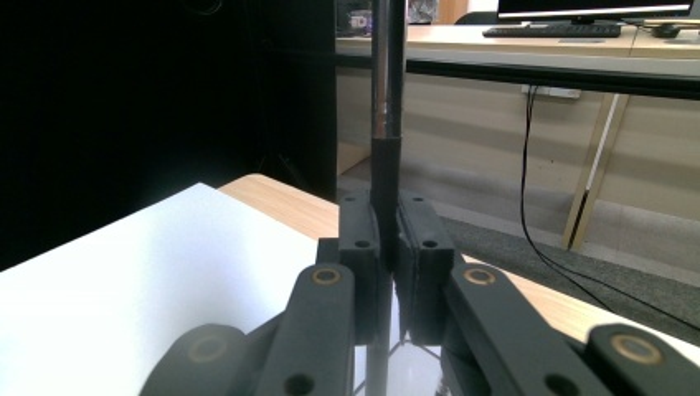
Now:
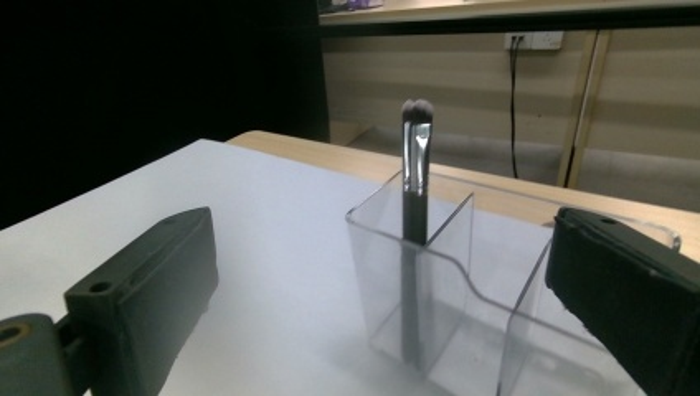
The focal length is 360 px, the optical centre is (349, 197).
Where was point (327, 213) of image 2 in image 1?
hidden
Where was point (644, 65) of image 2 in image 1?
[665, 123]
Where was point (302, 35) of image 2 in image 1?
[317, 61]
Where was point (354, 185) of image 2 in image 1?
hidden
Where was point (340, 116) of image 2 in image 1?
[349, 138]
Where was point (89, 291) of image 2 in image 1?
on the gripper
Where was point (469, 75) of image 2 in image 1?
[483, 113]
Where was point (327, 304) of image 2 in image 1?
out of view
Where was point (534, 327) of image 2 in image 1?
out of view
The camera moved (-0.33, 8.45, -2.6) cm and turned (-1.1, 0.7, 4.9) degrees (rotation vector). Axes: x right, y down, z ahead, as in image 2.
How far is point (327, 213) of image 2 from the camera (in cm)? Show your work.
In image 1: hidden, so can't triangulate
Depth by eye ≈ 36.5 cm
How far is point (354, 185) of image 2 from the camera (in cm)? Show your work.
In image 1: hidden, so can't triangulate
Depth by eye ≈ 40.7 cm
